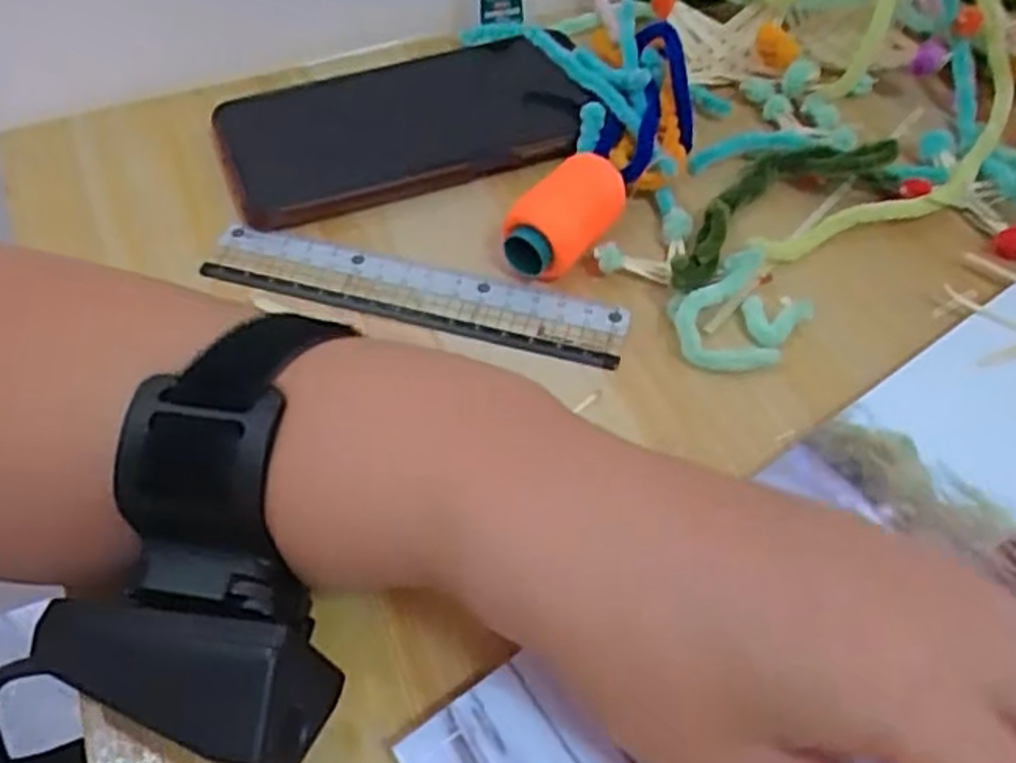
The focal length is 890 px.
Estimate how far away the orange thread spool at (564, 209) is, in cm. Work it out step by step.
Edge pixels: (612, 163), (510, 266)
Actual size ~ 5.5 cm
Apparent size = sqrt((612 - 510)**2 + (266 - 163)**2) = 145 px
Depth = focal length * actual size / apparent size = 890 * 5.5 / 145 = 33.8 cm
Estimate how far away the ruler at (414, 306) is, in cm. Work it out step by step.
Edge pixels: (218, 247), (622, 341)
Actual size ~ 15.4 cm
Apparent size = sqrt((622 - 218)**2 + (341 - 247)**2) = 415 px
Depth = focal length * actual size / apparent size = 890 * 15.4 / 415 = 33.0 cm
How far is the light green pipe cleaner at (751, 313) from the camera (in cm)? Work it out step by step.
Edge pixels: (700, 368), (793, 299)
Actual size ~ 4.1 cm
Apparent size = sqrt((793 - 700)**2 + (368 - 299)**2) = 116 px
Depth = focal length * actual size / apparent size = 890 * 4.1 / 116 = 31.5 cm
